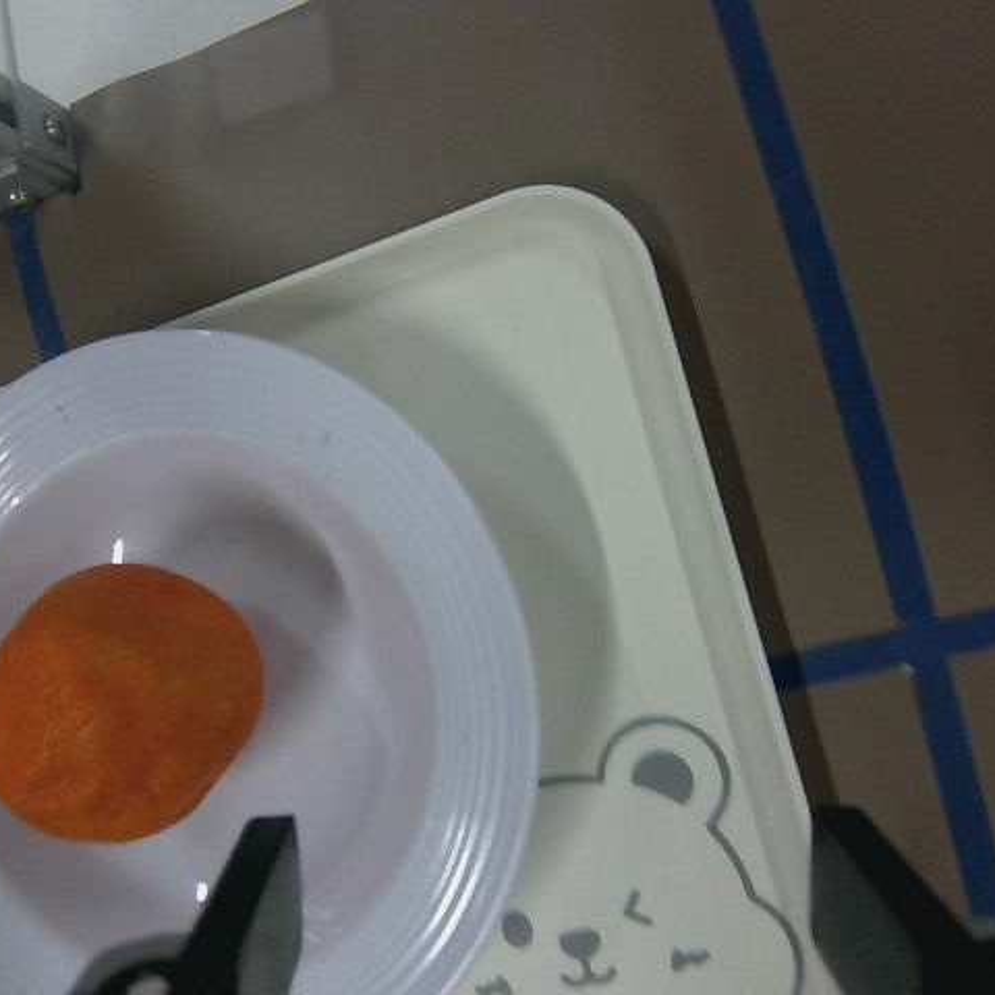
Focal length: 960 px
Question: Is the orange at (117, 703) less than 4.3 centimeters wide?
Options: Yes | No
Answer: No

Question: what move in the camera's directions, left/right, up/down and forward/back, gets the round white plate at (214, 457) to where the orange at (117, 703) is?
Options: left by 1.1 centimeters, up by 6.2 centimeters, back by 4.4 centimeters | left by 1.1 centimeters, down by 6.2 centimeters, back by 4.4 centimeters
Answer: left by 1.1 centimeters, down by 6.2 centimeters, back by 4.4 centimeters

